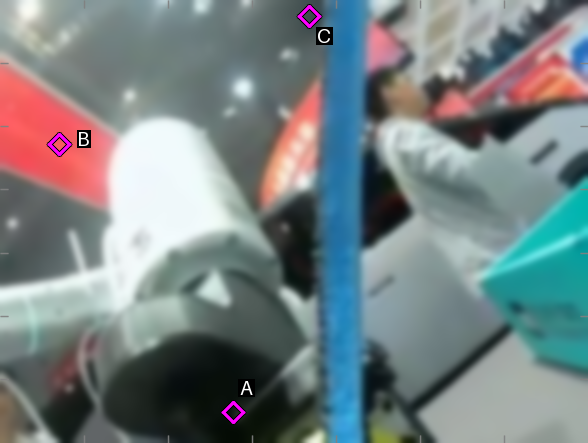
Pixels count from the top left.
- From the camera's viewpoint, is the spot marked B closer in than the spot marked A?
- no
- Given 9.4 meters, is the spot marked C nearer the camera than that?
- yes
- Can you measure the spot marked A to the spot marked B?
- Roughly 6.10 meters.
